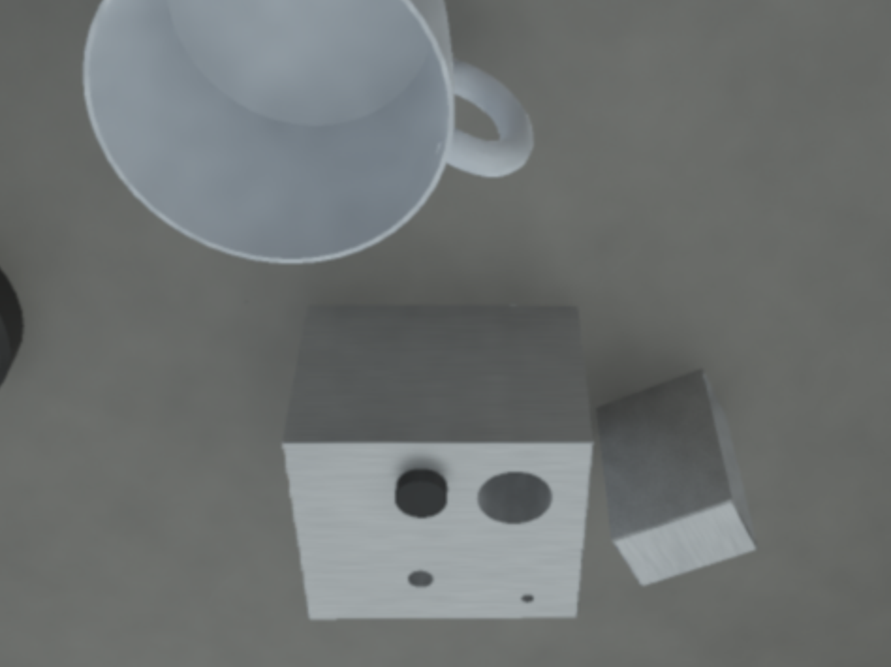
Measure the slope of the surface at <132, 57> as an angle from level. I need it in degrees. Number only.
86
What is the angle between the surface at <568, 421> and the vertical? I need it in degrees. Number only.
0
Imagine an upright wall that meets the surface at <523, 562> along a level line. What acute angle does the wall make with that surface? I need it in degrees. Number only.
90
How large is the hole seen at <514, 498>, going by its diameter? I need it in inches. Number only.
1
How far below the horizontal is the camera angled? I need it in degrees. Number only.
52
